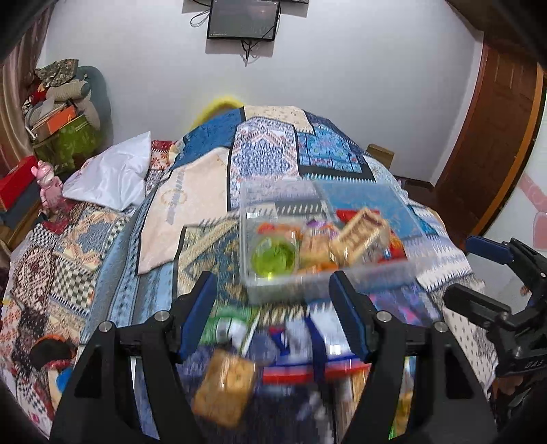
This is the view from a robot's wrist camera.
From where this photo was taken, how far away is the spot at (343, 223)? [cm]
32.7 cm

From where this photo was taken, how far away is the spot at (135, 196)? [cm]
61.7 cm

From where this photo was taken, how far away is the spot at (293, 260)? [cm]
21.2 cm

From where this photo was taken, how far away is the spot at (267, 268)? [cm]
21.4 cm

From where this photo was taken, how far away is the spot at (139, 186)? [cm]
63.7 cm

